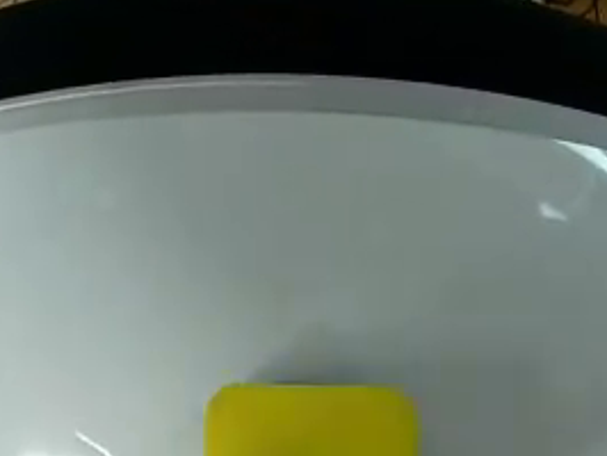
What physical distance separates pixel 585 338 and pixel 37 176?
199 millimetres

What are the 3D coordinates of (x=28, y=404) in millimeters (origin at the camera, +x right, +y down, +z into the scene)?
(-91, 53, 131)

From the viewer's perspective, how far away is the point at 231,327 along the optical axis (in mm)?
139

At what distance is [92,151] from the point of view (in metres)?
0.159

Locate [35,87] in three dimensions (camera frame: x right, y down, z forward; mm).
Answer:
(-108, -63, 170)

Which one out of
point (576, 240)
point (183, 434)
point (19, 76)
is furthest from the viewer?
point (19, 76)

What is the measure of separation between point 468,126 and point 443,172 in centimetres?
2.2

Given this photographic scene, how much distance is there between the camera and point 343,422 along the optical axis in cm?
9.3

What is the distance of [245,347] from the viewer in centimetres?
13.7

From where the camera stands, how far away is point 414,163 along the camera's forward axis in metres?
0.157

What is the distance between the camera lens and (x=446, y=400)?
0.133 meters

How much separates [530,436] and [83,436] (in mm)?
142

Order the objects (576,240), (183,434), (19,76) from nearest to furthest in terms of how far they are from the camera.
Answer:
(183,434)
(576,240)
(19,76)

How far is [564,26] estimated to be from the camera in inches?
7.24

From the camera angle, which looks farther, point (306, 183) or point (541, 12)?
point (541, 12)

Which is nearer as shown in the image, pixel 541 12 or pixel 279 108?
pixel 279 108

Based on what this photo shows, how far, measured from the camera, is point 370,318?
14.1cm

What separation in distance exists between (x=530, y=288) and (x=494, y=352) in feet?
0.083

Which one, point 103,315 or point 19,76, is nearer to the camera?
point 103,315

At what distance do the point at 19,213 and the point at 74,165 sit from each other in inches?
1.04

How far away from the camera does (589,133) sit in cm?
16.4

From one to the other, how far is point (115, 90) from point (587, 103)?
0.184 m

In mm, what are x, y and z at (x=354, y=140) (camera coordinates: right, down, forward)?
(17, -30, 159)
